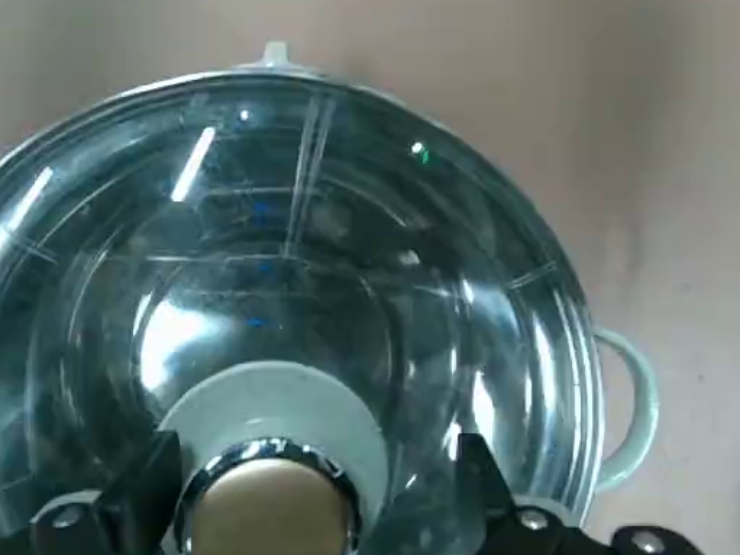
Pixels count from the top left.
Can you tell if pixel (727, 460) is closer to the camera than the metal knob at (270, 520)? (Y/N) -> N.
